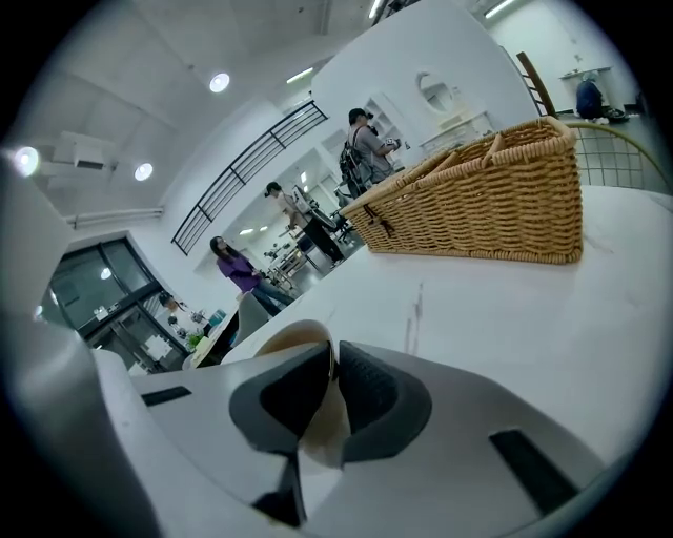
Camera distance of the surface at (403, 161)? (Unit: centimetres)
Approx. 218.1 centimetres.

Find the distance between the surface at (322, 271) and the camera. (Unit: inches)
Approx. 117.4 inches.

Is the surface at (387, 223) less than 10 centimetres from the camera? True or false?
False.

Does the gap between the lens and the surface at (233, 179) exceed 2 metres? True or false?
True.

